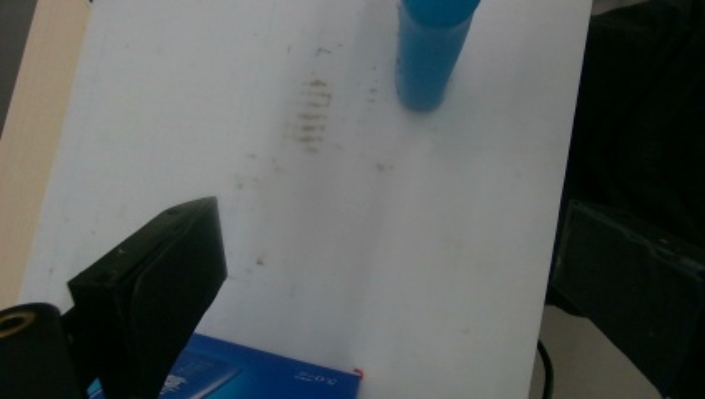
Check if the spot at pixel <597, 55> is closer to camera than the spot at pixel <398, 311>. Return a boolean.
False
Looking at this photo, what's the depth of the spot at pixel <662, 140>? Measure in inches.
15.8 in.
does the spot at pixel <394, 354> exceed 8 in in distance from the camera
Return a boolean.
True
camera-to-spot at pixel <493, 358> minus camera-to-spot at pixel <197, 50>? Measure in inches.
-2.3 in.
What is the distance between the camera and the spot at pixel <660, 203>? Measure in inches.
15.4 in.
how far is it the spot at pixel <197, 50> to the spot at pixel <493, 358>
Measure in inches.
16.1 in.
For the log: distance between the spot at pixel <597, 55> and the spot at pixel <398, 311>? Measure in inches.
14.8 in.
